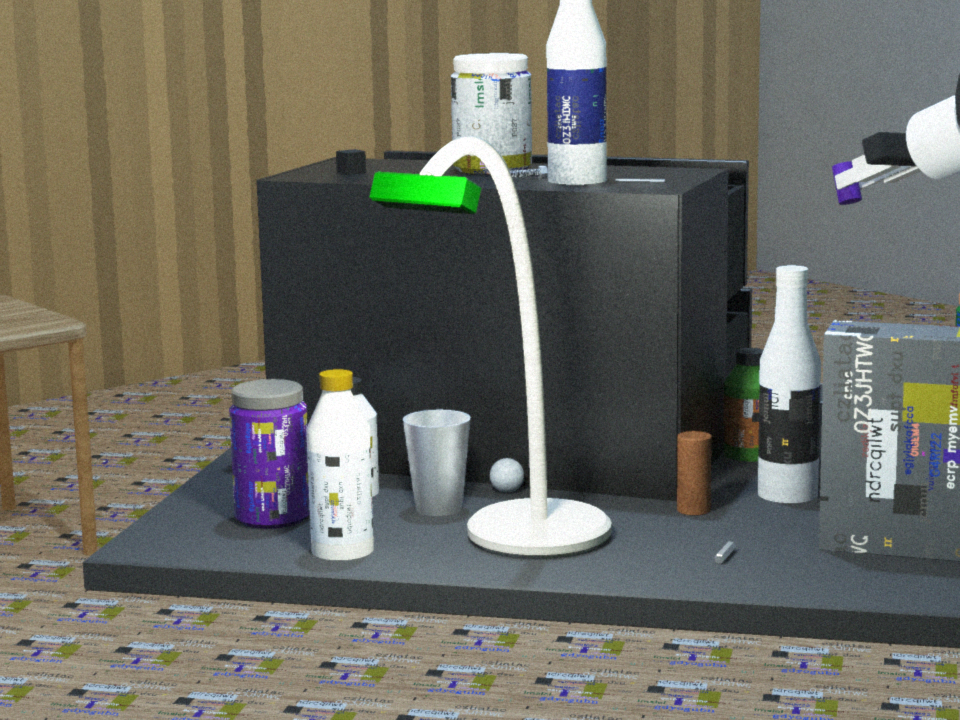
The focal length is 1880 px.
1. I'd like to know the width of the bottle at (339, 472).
It's about 0.2 feet across.
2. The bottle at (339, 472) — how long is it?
I'd guess 0.6 feet.
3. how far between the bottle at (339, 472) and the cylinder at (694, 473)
Looks like 1.2 feet.
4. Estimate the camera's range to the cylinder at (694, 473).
Approximately 6.0 feet.
